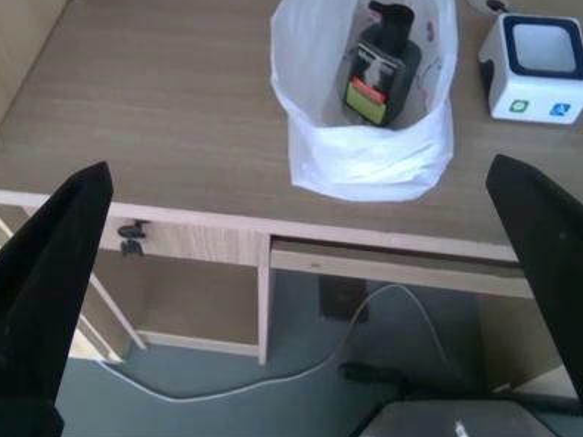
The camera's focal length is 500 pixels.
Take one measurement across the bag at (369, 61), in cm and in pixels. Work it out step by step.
Physical size ≈ 16.5 cm
Edges: (272, 61), (455, 61)
Size in the image = 455 − 272 = 183 px
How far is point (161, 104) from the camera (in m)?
0.560
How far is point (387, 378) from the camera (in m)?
1.033
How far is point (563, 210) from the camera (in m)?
0.102
